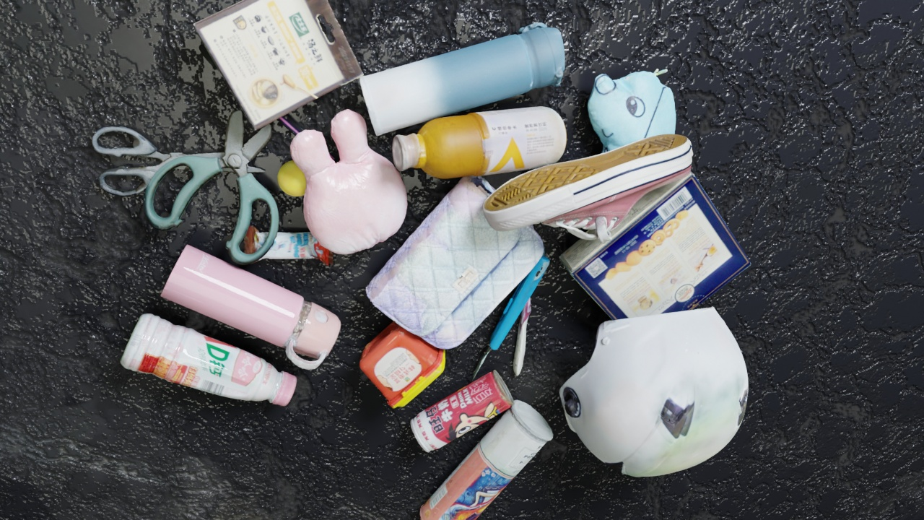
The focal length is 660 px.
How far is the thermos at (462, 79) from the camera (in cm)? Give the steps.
Edges: (366, 107), (564, 48)
Real size across the line of sight ~ 22.1 cm
Size in the image = sqrt((564 - 366)**2 + (107 - 48)**2) = 207 px
Distance = focal length * real size / size in the image = 660 * 22.1 / 207 = 70.5 cm
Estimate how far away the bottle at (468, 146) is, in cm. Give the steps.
Edges: (391, 152), (566, 134)
Real size across the line of sight ~ 19.0 cm
Size in the image = sqrt((566 - 391)**2 + (152 - 134)**2) = 176 px
Distance = focal length * real size / size in the image = 660 * 19.0 / 176 = 71.2 cm
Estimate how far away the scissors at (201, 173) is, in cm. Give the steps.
Edges: (237, 111), (237, 264)
Real size across the line of sight ~ 16.6 cm
Size in the image = 264 - 111 = 153 px
Distance = focal length * real size / size in the image = 660 * 16.6 / 153 = 71.6 cm
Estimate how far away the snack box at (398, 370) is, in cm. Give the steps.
Edges: (387, 403), (445, 351)
Real size across the line of sight ~ 9.6 cm
Size in the image = sqrt((445 - 387)**2 + (403 - 351)**2) = 78 px
Distance = focal length * real size / size in the image = 660 * 9.6 / 78 = 81.2 cm
